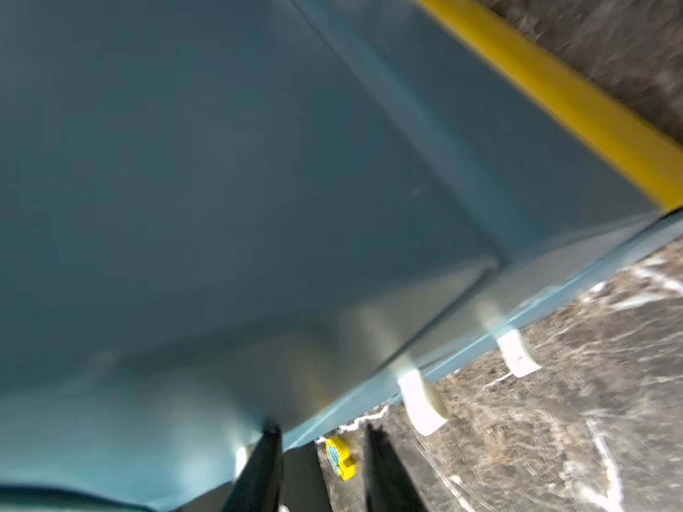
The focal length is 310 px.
### Has point column 430, row 442 got more than 60 centimeters of space between it and the camera? Reply YES or NO.
NO

### Has point column 626, row 498 got more than 40 centimeters of space between it and the camera? Reply YES or NO.
NO

### Has point column 674, row 415 got more than 7.5 centimeters of space between it and the camera? Reply YES or NO.
YES

### Has point column 680, row 490 got more than 7 centimeters of space between it and the camera? Reply YES or NO.
YES

